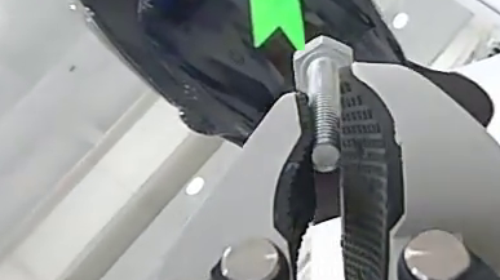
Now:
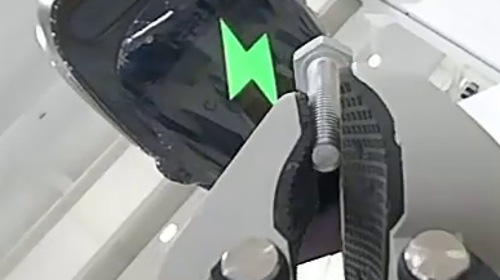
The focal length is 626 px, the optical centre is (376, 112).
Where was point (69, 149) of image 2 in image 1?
[98, 101]
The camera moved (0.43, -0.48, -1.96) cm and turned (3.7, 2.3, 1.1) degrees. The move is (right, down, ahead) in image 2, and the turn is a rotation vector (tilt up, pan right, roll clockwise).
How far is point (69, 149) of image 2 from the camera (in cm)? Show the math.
Same point in image 1: (98, 101)
Lens distortion: small
Without the rotation = (98, 101) rotated by (-3.7, -2.3, -1.1) degrees = (67, 147)
Disparity in x = 67 − 69 = -2 px, too small to triangulate
Depth ≈ 392.0 cm
